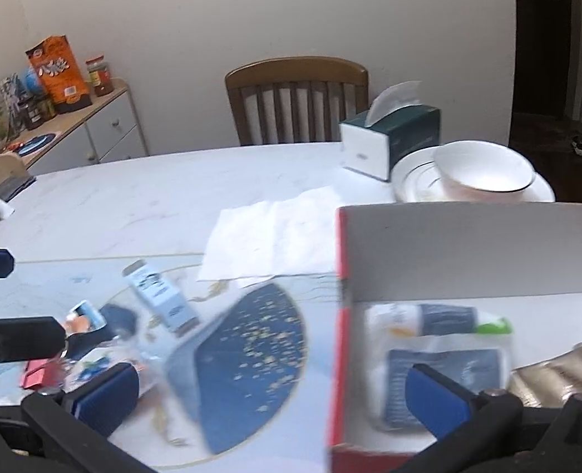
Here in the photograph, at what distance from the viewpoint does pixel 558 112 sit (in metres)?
2.59

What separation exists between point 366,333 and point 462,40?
1179 mm

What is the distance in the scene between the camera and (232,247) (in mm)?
491

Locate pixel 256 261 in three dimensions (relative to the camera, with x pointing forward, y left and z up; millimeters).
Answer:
(463, 39, -28)

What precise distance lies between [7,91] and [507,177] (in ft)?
4.56

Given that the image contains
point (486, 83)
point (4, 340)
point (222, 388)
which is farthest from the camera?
point (486, 83)

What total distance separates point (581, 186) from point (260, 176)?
2.09 metres

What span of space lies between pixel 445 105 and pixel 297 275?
1.07 m

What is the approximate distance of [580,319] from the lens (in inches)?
13.08

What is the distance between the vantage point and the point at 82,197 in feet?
2.22

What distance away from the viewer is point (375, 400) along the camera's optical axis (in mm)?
276

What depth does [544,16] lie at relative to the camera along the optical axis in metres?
2.20

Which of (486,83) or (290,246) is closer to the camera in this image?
(290,246)

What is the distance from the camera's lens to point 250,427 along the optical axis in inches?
11.77

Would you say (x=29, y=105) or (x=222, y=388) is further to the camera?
(x=29, y=105)

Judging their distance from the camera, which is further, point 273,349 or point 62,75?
point 62,75

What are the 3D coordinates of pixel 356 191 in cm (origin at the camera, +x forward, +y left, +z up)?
(56.6, -9.1, 6.3)

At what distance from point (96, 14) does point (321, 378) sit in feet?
4.54

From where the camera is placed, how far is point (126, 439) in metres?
0.29

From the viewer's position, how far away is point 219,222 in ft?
1.77

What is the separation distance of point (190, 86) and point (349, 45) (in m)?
0.54

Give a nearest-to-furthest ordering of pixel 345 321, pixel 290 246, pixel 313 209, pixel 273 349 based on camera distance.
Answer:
1. pixel 345 321
2. pixel 273 349
3. pixel 290 246
4. pixel 313 209

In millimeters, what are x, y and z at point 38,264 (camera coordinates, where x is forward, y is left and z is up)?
(525, 367, -34)
